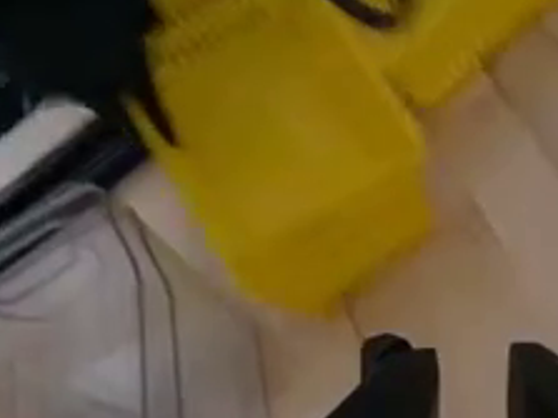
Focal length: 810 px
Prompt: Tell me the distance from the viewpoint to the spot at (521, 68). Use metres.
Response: 0.482 metres or so.

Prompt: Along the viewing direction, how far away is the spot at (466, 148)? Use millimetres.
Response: I'd say 472 millimetres.

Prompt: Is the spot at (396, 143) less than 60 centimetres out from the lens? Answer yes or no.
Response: Yes.

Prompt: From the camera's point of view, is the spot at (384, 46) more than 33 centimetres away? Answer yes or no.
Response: Yes.

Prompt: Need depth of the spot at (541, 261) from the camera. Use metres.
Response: Somewhere near 0.397 metres.

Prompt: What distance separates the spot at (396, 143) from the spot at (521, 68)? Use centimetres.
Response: Roughly 11.9 centimetres.

